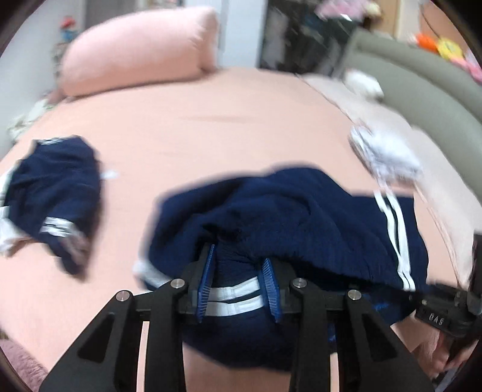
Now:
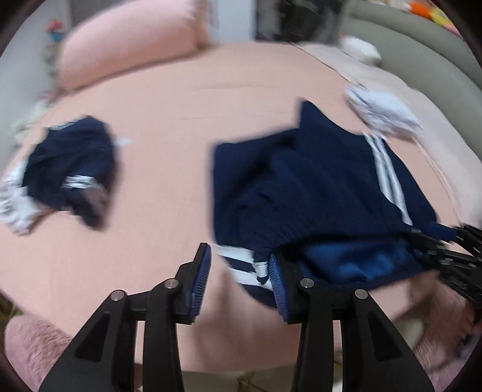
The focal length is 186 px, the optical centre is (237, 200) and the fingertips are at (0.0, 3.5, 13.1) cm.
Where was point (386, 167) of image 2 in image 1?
[397, 227]
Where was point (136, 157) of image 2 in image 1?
[122, 197]
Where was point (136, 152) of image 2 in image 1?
[123, 191]
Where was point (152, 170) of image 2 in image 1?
[139, 217]
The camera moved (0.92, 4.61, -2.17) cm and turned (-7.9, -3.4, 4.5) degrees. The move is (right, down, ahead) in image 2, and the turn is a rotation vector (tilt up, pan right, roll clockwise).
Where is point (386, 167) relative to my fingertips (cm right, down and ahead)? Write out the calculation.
Match in image 1: (397, 227)
Lens distortion: too large to triangulate
Depth by eye ≈ 21.7 cm
Right of the camera ≈ 23.0 cm
Down from the camera ≈ -5.2 cm
From the fingertips = (right, down, depth) − fingertips = (23.0, -5.2, 21.7) − (0.0, 3.5, 13.1) = (23.0, -8.7, 8.6) cm
Would the fingertips close on that exact spot? no
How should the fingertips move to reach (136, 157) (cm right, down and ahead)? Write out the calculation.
Match in image 1: (122, 197)
Lens distortion: too large to triangulate
Depth by eye ≈ 26.2 cm
Right of the camera ≈ -16.2 cm
Down from the camera ≈ -6.9 cm
From the fingertips = (right, down, depth) − fingertips = (-16.2, -6.9, 26.2) − (0.0, 3.5, 13.1) = (-16.2, -10.4, 13.1) cm
Would the fingertips close on that exact spot? no
